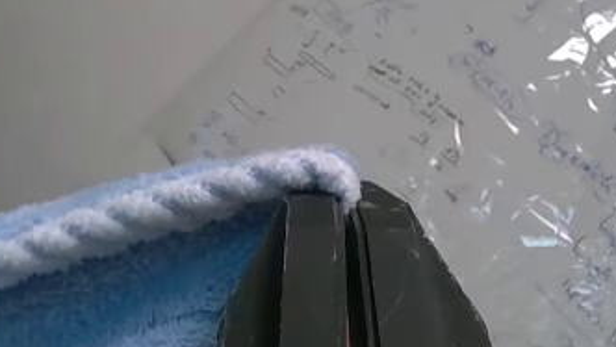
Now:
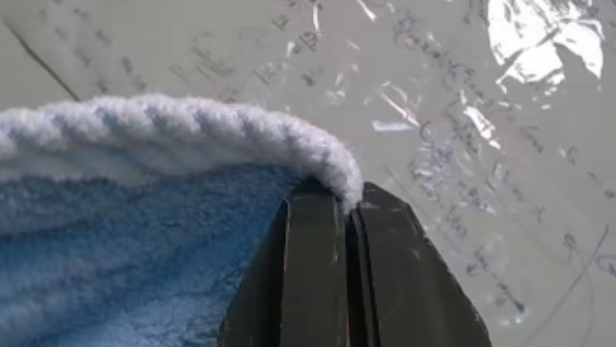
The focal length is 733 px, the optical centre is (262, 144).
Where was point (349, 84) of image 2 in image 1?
[495, 199]
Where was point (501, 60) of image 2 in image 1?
out of view
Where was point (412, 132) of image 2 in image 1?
[565, 248]
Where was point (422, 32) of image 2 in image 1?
[569, 144]
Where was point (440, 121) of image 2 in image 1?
[595, 236]
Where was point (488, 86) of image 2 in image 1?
out of view
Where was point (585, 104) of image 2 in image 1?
out of view
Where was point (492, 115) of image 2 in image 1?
out of view
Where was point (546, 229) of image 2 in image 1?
out of view
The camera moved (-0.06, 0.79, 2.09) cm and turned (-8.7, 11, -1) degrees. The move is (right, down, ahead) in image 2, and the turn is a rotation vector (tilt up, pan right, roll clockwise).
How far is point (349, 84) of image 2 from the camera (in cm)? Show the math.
Match in image 1: (495, 199)
Lens distortion: small
Without the rotation = (495, 199) rotated by (8.7, -11, 1) degrees = (347, 90)
Shift in y = 90 - 84 = 6 px, too small to triangulate
Estimated depth ≈ 101.3 cm
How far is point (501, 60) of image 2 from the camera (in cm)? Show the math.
Match in image 1: out of view, so can't triangulate
Estimated depth ≈ 100.3 cm
